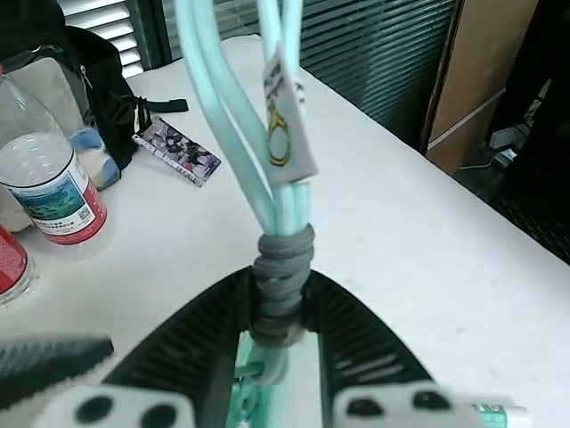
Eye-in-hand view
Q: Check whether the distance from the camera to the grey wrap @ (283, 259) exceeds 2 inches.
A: yes
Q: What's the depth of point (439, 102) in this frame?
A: Looks like 43.5 inches.
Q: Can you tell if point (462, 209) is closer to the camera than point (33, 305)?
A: no
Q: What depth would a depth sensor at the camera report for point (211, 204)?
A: Maybe 19.7 inches.
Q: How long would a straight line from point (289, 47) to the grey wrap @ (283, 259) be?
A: Estimated: 2.5 inches.
